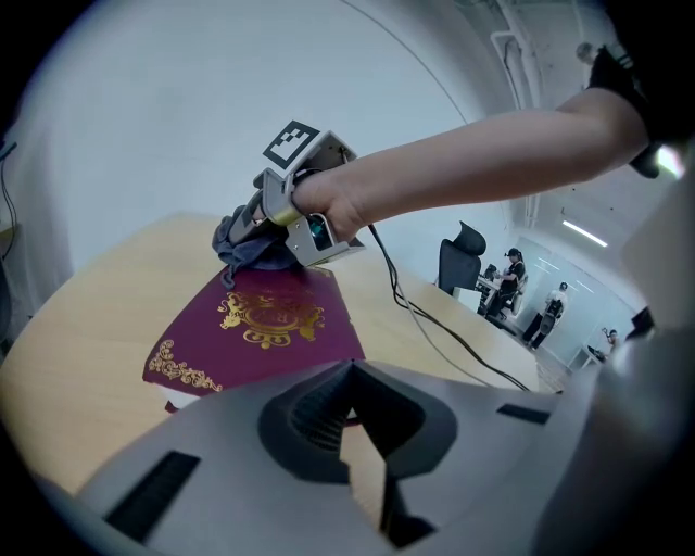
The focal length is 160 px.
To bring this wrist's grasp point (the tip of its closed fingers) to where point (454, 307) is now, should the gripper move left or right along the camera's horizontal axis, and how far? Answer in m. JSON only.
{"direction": "right", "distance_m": 0.378}

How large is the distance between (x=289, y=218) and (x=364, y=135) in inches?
36.05

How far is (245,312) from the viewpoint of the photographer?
0.135m

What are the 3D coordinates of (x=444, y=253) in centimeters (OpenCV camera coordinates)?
(60.9, -15.2, 92.5)

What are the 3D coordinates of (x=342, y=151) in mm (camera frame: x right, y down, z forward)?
(-5, -140, 155)

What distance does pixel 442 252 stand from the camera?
0.920m

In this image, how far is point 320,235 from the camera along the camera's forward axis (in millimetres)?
161

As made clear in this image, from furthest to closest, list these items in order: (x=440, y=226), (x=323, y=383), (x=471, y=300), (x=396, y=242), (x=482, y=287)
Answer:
1. (x=482, y=287)
2. (x=440, y=226)
3. (x=396, y=242)
4. (x=471, y=300)
5. (x=323, y=383)

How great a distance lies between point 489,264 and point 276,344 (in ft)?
13.363

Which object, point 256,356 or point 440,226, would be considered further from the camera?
point 440,226

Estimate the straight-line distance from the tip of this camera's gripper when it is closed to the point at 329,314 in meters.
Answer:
0.064

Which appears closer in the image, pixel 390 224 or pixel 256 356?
pixel 256 356

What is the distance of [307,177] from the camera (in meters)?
0.148

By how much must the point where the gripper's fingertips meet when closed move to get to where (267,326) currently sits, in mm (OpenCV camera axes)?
(-79, -10, 26)

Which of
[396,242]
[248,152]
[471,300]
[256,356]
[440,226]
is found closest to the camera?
[256,356]

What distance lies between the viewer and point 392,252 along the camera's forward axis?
48.62 inches

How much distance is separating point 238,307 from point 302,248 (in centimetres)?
8.6

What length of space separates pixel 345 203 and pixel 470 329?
493 mm

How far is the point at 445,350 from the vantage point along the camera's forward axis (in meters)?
0.274

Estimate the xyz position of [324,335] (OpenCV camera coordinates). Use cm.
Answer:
(-2.1, 5.3, 14.5)

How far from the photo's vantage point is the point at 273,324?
13.9 cm

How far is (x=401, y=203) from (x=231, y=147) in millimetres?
783

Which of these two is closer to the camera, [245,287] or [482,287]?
[245,287]

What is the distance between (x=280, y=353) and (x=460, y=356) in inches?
13.04

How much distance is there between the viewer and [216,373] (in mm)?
97

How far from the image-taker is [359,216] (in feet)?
0.513

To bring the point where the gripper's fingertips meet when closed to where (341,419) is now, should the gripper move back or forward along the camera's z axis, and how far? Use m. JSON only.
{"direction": "back", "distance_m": 0.024}
